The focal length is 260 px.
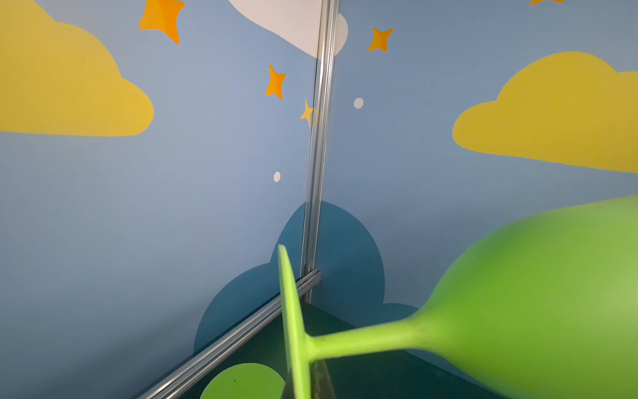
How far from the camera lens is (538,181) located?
562 millimetres

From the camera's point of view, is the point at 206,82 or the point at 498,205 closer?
the point at 206,82

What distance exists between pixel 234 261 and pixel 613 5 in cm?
80.0

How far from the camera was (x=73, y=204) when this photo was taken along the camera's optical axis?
0.310 m

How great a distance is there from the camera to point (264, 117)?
579 millimetres

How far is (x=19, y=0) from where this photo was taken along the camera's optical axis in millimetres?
256

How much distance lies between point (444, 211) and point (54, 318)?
742 millimetres

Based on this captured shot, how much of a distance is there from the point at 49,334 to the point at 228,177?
0.340 metres

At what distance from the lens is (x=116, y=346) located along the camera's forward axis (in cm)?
38.0

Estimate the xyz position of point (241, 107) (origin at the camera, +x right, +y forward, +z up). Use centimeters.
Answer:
(-15.4, 52.0, 16.2)

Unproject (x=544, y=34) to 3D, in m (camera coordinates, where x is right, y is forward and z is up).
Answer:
(0.406, 0.535, 0.275)

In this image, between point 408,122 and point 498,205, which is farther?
point 408,122

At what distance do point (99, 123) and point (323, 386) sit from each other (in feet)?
1.310

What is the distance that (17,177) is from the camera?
266 mm

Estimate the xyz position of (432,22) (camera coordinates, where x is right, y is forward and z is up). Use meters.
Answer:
(0.239, 0.614, 0.346)

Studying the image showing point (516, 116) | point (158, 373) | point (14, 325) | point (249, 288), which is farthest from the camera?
point (249, 288)

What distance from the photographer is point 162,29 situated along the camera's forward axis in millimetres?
373

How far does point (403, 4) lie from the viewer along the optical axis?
63.6 centimetres

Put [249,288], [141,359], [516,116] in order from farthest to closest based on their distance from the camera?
[249,288] → [516,116] → [141,359]

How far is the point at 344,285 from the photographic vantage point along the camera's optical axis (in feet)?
2.696

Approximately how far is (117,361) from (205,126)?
15.32 inches

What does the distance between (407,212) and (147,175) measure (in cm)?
58.2

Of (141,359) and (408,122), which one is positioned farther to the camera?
(408,122)
